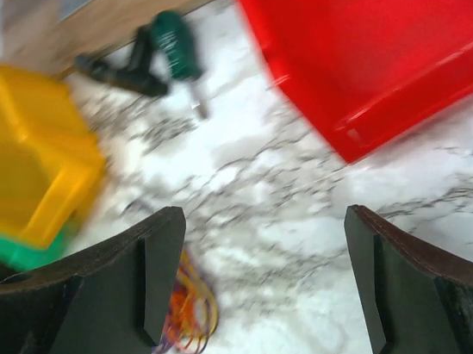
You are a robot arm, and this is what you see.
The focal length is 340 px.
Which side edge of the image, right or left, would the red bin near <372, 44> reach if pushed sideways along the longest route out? left
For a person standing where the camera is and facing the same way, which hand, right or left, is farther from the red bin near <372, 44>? left
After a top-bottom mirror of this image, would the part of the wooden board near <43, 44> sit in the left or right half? left
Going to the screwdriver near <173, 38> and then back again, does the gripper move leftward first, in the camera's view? yes
